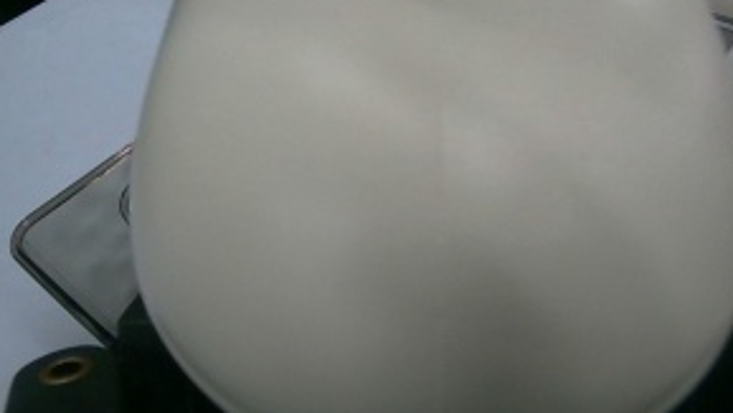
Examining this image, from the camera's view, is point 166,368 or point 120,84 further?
point 120,84

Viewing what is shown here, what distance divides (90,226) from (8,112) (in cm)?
20.4

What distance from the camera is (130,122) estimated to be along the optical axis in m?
0.316

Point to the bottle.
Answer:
(440, 198)

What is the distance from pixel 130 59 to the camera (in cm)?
35.1

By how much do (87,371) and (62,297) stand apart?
10.2 cm

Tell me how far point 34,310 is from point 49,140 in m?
0.111

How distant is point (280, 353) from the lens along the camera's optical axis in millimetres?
61

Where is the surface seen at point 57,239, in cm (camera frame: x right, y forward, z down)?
(-9.6, 16.9, 1.0)

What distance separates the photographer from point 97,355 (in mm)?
70

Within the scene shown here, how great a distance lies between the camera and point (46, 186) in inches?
11.30

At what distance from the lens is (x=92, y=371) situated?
0.219ft

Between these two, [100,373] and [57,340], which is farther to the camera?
[57,340]

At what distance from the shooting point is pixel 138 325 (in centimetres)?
7.3

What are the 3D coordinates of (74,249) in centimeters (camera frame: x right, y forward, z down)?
(-8.9, 16.7, 1.3)

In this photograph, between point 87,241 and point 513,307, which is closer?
point 513,307

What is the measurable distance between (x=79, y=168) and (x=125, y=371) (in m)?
0.258

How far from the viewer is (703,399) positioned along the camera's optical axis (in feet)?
0.232
